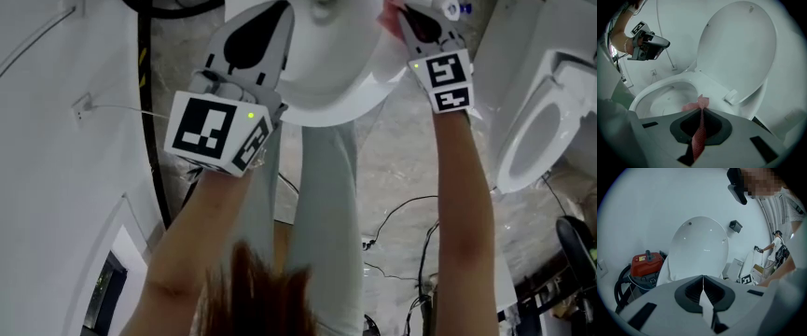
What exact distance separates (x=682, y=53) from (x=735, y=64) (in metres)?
0.787

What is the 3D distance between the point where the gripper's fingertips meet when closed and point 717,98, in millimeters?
58

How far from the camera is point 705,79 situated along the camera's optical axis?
0.722ft

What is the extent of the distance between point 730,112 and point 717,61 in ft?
0.618

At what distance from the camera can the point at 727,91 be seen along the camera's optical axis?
145 millimetres

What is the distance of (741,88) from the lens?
11.3 centimetres

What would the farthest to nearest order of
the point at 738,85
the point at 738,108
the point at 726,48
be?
the point at 726,48, the point at 738,85, the point at 738,108

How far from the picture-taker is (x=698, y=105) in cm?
11.5

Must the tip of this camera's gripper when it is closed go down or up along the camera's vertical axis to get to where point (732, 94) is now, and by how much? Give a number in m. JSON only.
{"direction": "up", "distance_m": 0.023}

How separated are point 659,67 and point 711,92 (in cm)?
86.1

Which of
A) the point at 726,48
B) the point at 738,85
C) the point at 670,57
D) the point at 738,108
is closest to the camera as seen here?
the point at 738,108

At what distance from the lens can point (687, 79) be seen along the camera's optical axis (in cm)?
26.4

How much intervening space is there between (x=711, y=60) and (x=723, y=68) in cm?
8.7

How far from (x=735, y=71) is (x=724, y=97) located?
3.32 inches

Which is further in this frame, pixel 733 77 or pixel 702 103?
pixel 733 77

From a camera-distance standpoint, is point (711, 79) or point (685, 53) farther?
point (685, 53)

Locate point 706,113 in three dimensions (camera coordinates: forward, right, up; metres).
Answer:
(0.087, 0.009, -0.057)

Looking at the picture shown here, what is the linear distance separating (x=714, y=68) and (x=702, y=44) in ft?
0.597

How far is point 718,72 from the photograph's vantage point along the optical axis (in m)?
0.199

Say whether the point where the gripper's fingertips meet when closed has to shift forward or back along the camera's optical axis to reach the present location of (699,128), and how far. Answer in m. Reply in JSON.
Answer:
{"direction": "back", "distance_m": 0.018}

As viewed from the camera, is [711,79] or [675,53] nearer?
[711,79]

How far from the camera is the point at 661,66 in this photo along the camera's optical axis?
0.606 meters

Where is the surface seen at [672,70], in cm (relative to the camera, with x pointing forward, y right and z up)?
(71.2, -47.3, 22.4)

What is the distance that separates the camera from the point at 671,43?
0.530 meters

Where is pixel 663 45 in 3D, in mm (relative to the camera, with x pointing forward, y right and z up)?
(126, -139, 142)

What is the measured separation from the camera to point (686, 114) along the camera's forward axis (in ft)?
0.251

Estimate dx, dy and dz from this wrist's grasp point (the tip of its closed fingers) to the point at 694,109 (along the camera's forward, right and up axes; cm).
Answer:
(-1.1, -0.8, -0.1)
